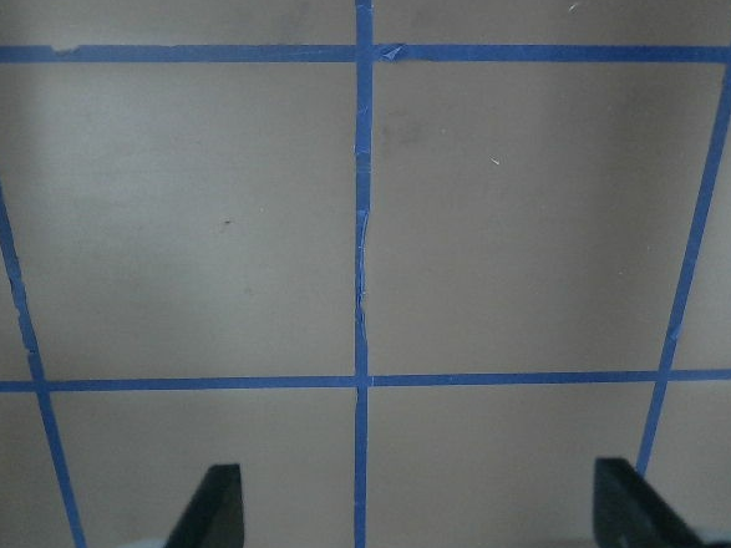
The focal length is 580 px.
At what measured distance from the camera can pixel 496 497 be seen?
49.1 centimetres

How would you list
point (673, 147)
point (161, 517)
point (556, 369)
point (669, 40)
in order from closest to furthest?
point (669, 40)
point (673, 147)
point (556, 369)
point (161, 517)

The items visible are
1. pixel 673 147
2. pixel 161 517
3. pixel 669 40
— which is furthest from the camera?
pixel 161 517

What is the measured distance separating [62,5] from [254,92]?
0.120 m

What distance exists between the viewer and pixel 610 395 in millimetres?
455

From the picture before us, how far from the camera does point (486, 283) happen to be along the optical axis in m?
0.415

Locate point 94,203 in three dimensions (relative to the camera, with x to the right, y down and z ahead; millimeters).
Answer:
(-180, -47, 384)

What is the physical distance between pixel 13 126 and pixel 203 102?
0.121m

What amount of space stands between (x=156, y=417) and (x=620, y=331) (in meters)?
0.360

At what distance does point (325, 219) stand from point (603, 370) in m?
0.244

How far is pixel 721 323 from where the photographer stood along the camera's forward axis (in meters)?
0.433

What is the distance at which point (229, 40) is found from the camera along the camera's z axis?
34.8 centimetres

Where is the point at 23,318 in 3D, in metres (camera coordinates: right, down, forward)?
(-0.244, 0.031, 0.414)

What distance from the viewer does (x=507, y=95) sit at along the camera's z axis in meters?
0.365

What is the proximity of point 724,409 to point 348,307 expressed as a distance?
31.6 cm

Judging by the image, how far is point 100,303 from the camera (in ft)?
1.350

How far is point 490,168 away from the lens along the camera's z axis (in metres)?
0.383

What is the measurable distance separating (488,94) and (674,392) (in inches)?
11.09

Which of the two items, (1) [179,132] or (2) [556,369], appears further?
(2) [556,369]

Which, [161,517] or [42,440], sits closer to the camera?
[42,440]

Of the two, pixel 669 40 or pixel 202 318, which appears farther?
pixel 202 318

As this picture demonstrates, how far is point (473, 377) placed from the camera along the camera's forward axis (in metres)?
0.445

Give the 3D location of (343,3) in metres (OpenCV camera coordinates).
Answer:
(-0.013, -0.161, 0.342)
